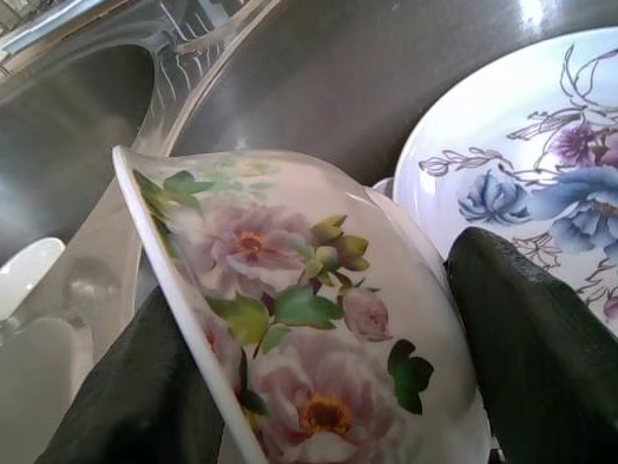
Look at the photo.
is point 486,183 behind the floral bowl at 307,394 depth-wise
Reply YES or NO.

YES

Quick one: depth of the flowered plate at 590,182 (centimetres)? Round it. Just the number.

24

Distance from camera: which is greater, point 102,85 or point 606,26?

point 102,85

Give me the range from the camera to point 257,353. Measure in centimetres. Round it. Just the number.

7

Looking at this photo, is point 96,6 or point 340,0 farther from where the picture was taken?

point 96,6

